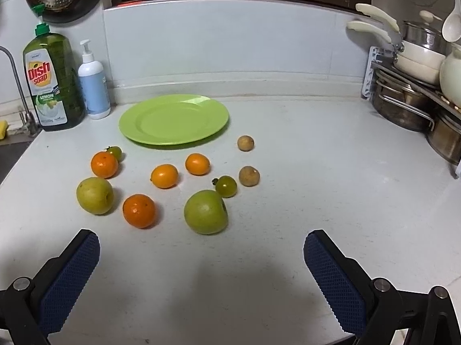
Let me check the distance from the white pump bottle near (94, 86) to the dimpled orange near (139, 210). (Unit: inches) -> roughly 14.0 in
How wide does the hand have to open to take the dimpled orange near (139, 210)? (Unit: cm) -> About 4.1 cm across.
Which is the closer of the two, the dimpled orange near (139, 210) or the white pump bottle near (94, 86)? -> It looks like the dimpled orange is nearer.
